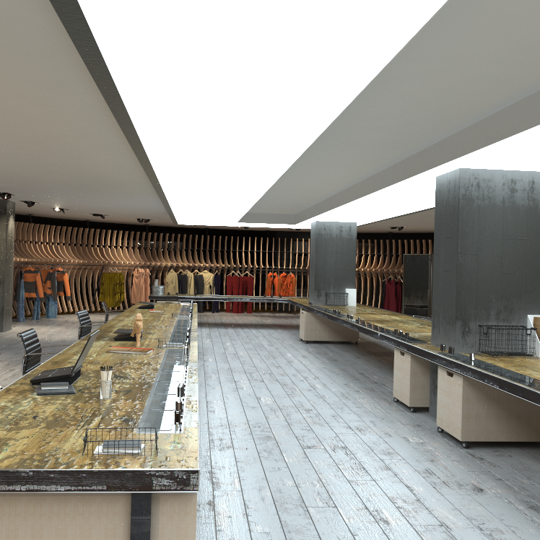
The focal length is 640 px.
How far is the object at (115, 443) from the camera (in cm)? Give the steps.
Opposite edges: (83, 441), (157, 441)
Physical size ≈ 30.8 cm
Size in pixels = 157 − 83 = 74 px
Depth = focal length × physical size ÷ size in pixels = 640 × 30.8 ÷ 74 = 266.4 cm
